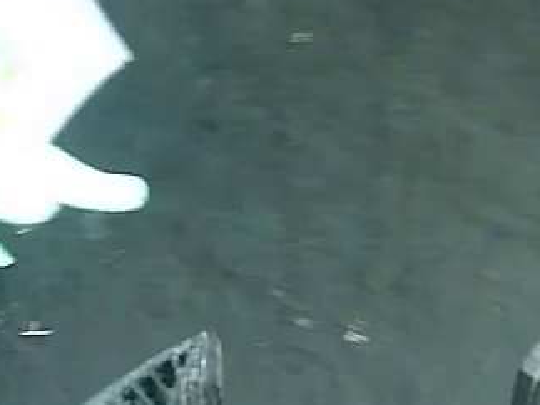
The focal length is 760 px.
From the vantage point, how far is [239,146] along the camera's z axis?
261 millimetres

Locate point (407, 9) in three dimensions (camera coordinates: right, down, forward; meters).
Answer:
(0.049, -0.070, 0.279)

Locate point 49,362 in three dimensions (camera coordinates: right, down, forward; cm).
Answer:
(-7.1, 5.1, 24.0)

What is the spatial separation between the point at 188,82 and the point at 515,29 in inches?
4.73

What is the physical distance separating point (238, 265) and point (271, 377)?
0.126ft

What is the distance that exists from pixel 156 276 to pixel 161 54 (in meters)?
0.078

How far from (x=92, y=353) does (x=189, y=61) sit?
0.346ft

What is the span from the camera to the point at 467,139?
269 millimetres

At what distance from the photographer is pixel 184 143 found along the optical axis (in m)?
0.260

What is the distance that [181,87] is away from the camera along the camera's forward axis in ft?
0.868

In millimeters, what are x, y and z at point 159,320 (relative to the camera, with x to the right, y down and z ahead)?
(-36, 39, 246)

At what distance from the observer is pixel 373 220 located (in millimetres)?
260

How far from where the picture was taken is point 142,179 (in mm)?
256

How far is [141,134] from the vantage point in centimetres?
25.9

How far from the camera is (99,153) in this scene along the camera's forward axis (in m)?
0.257

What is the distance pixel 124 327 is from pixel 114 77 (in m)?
0.086

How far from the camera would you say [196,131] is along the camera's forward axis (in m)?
0.261

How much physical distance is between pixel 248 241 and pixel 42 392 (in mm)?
82
